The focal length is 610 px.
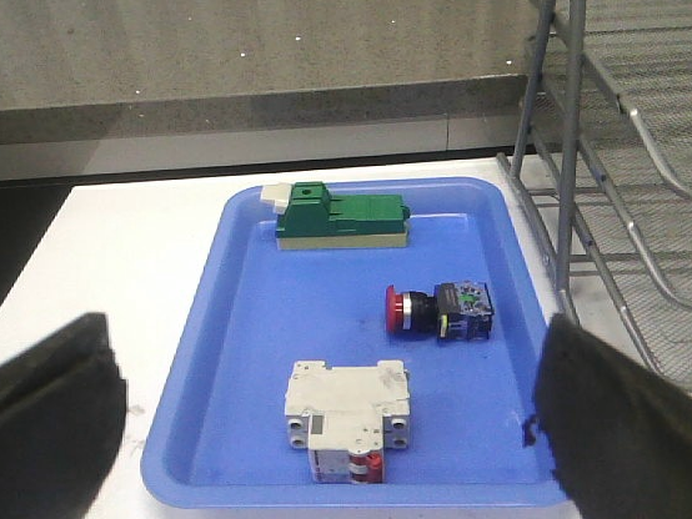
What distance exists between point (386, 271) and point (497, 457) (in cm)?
18.8

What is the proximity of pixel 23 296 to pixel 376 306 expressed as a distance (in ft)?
1.024

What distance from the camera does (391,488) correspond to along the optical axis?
34.8 cm

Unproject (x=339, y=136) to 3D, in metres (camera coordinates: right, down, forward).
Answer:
(-0.007, -0.133, 0.654)

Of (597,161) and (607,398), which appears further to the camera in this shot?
(597,161)

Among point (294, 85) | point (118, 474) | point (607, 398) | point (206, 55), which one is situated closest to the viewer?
point (607, 398)

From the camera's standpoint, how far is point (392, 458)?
1.288 feet

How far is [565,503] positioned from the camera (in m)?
0.366

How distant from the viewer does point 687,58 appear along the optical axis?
463 millimetres

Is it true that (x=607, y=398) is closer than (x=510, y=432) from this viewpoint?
Yes

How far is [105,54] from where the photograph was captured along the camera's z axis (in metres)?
0.728

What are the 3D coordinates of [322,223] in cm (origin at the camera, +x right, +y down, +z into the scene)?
(-2.1, -3.2, 54.1)

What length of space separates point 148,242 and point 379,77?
11.20 inches

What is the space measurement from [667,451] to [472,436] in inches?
13.57

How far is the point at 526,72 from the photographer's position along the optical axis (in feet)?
1.987

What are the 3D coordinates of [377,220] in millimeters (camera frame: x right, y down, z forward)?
(28, -35, 538)

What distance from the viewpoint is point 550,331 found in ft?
0.330

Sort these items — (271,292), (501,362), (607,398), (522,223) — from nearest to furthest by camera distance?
(607,398)
(501,362)
(271,292)
(522,223)

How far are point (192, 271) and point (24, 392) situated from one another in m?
0.486

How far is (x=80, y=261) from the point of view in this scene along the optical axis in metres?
0.575

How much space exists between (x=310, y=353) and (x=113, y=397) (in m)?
0.371

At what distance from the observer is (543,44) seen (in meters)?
0.483

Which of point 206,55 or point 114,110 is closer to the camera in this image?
point 114,110
